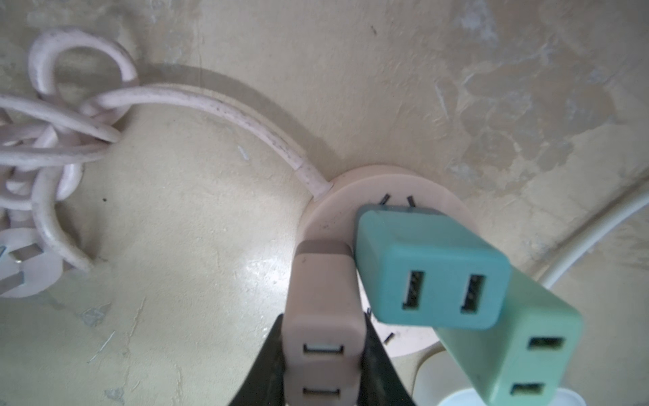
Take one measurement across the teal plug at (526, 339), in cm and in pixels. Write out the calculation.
Actual size: about 4.1 cm
Edge pixels: (470, 382), (571, 306)
Apparent size = sqrt((571 - 470)^2 + (382 - 306)^2) = 126 px
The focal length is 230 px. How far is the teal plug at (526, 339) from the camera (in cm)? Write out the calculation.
Depth = focal length * actual size / apparent size = 230 * 4.1 / 126 = 7.5 cm
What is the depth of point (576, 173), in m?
0.134
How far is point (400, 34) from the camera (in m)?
0.117
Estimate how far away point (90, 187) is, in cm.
13.9
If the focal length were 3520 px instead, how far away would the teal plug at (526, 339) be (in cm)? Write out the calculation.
Depth = focal length * actual size / apparent size = 3520 * 4.1 / 126 = 114.5 cm
